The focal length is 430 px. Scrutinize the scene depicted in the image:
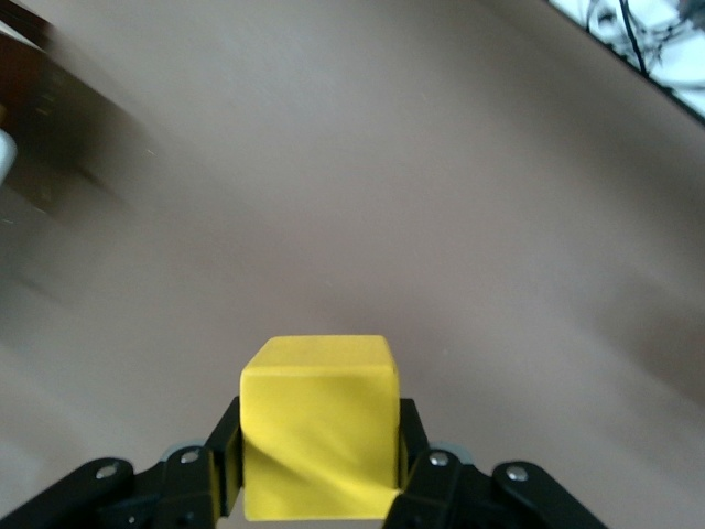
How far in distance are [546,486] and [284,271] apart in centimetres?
46.5

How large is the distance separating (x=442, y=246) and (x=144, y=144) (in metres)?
0.392

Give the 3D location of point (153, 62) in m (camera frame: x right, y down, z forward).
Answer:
(-0.246, -0.248, 0.514)

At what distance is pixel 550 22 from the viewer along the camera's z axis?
48.4 centimetres

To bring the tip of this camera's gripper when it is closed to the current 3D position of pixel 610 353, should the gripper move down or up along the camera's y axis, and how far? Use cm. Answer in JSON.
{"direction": "down", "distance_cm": 5.1}

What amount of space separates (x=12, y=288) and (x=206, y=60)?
0.399 m

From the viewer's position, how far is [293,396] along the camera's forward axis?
0.130m

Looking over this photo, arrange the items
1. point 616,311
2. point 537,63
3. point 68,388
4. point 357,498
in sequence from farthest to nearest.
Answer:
point 68,388 > point 616,311 > point 537,63 > point 357,498

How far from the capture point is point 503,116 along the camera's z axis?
50.2 cm

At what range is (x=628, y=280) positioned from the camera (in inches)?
20.56

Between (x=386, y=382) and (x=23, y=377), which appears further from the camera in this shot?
(x=23, y=377)

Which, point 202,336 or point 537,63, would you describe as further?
point 202,336

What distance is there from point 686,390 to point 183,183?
0.691 meters

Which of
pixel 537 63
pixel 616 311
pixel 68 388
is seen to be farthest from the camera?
pixel 68 388

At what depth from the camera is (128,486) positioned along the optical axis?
109mm

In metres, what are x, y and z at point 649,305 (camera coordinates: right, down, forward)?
(0.366, 0.049, 0.525)

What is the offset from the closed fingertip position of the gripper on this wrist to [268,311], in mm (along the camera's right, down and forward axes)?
(-102, -1, 389)

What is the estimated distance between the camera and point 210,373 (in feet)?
1.869

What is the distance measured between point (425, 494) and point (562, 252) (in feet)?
1.610

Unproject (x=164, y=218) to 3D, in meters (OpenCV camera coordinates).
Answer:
(-0.243, -0.061, 0.542)

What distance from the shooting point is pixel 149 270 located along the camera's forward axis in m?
0.553

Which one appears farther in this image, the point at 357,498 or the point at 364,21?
the point at 364,21

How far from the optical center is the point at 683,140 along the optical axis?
19.47 inches

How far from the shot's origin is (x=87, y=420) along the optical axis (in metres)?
0.590

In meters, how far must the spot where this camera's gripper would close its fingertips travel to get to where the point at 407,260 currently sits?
0.383

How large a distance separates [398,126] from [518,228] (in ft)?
0.630

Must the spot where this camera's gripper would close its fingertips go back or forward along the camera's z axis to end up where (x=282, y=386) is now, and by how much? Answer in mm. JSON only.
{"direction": "back", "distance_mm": 34}
